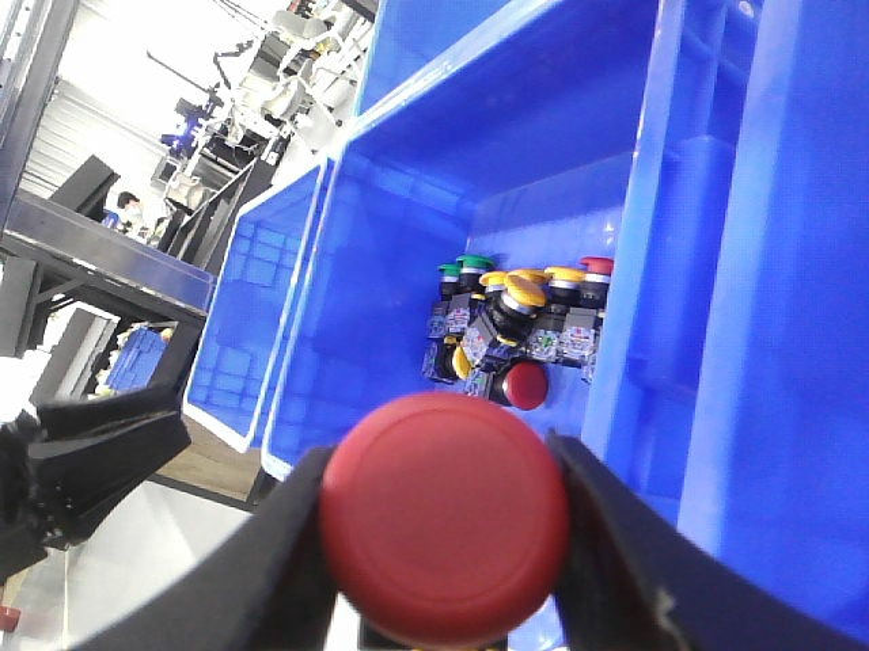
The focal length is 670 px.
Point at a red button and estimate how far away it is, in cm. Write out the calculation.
Position in the image: (444, 501)
Edge pixels: (321, 520), (568, 520)
Size in pixels = 568 - 321 = 247 px
Physical size ≈ 3.5 cm
Distance from the camera = focal length * physical size / size in pixels = 670 * 3.5 / 247 = 9.5 cm
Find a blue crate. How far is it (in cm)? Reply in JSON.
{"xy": [231, 389], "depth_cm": 101.0}
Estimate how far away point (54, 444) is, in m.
0.331
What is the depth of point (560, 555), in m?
0.097
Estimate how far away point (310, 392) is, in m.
0.621
